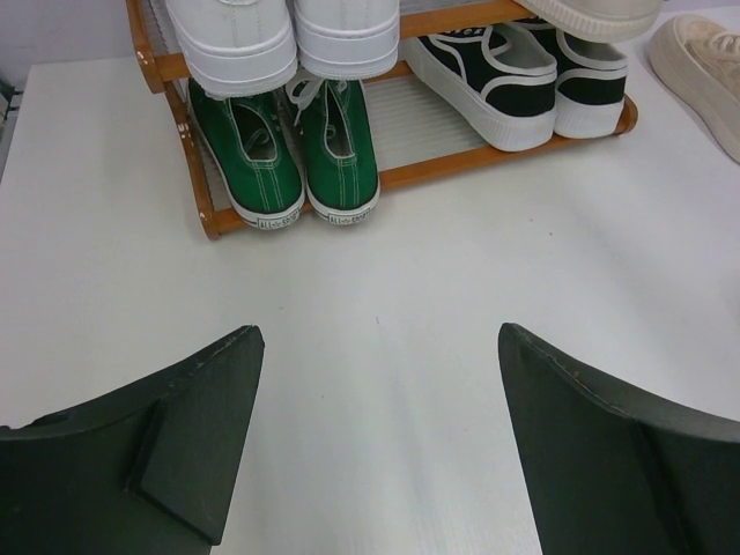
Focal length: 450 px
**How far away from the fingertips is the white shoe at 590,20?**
342 millimetres.

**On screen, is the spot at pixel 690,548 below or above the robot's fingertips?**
Below.

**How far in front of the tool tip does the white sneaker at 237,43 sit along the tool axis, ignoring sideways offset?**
206 millimetres.

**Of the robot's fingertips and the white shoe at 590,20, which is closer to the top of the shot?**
The white shoe at 590,20.

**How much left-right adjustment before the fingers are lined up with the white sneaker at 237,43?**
88 millimetres left.

